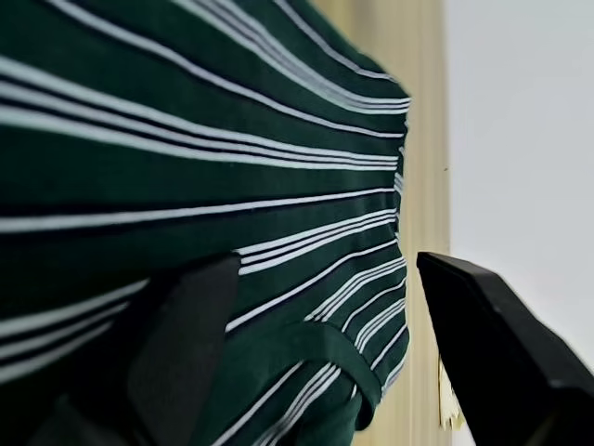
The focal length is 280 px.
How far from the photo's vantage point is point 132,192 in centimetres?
9.8

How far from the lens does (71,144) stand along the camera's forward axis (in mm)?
84

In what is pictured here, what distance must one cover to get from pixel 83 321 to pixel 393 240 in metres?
0.267

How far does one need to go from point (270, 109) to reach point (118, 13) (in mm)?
81

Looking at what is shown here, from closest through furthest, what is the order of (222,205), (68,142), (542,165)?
(68,142), (222,205), (542,165)

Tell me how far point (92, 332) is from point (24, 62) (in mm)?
75

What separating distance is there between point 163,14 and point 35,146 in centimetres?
6.9

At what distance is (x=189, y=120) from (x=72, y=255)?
7.0 cm

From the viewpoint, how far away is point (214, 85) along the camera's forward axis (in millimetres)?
129

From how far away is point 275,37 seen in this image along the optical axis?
162 mm

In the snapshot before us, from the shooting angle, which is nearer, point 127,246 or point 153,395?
point 153,395

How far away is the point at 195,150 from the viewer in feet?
0.396

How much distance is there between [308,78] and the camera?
0.620ft

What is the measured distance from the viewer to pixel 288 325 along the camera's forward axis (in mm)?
158

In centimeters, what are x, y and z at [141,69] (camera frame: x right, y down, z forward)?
(-5.8, -6.1, 10.1)

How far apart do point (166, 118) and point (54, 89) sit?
35mm

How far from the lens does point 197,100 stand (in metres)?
0.121

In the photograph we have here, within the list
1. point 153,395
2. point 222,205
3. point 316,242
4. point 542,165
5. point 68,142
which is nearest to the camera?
point 153,395

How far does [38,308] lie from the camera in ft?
0.224

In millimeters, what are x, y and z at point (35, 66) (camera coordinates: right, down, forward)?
(-74, -48, 76)

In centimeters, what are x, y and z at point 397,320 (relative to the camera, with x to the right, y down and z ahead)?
(10.0, 8.5, 29.9)

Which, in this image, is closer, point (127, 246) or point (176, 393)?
point (176, 393)

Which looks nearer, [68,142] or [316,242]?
[68,142]
